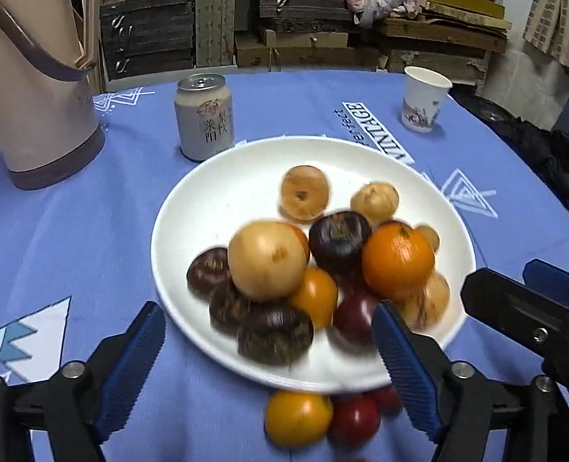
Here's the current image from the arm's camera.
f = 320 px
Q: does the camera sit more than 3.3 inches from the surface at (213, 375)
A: Yep.
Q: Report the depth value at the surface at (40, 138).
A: 11.3 inches.
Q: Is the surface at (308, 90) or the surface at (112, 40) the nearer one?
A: The surface at (308, 90).
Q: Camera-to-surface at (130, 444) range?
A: 6.0 inches.
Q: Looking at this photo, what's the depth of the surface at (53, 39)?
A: 9.3 inches.
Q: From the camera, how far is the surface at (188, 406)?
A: 6.9 inches.
